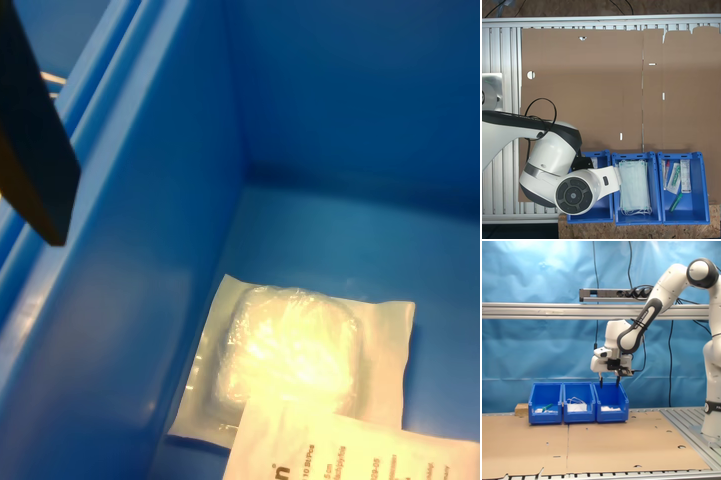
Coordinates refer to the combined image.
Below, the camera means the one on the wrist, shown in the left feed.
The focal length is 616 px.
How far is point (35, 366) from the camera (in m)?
0.151
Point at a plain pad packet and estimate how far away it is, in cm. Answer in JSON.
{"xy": [292, 355], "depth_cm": 24.2}
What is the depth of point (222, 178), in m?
0.279
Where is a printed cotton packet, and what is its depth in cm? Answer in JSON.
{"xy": [358, 455], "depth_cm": 22.7}
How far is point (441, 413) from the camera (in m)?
0.247
